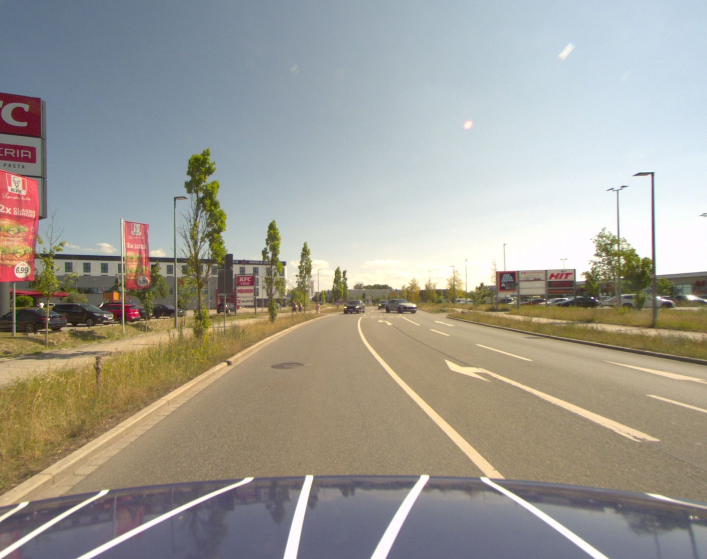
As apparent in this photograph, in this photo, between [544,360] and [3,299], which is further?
[3,299]

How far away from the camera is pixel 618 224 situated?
32.4 metres

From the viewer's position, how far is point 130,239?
18327 millimetres

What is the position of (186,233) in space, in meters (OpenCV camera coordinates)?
(-5.22, -1.43, 10.06)

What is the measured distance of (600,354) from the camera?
11.1 metres

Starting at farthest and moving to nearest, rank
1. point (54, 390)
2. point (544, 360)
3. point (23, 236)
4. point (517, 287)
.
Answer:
point (517, 287) > point (23, 236) > point (544, 360) > point (54, 390)

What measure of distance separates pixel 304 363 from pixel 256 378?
74.9 inches

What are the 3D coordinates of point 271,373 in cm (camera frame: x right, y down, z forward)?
(-197, 221, 763)

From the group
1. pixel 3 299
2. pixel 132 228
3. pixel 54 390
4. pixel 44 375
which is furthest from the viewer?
pixel 3 299

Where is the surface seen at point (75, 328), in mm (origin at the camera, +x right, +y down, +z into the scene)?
(-19899, 3412, 21671)

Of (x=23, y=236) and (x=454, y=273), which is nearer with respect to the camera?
(x=23, y=236)

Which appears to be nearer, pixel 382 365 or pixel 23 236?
pixel 382 365

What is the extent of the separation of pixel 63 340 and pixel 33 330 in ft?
6.68

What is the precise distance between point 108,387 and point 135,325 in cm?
2229

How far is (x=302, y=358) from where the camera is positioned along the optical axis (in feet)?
31.6

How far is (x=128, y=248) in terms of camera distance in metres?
18.1

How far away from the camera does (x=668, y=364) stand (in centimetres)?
957

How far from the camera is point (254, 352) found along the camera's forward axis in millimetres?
10596

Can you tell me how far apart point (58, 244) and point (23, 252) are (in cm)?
273

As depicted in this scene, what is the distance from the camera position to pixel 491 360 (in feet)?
30.7

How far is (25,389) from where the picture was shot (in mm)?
5132

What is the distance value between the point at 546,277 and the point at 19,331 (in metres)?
47.3

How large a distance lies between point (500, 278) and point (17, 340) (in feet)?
141
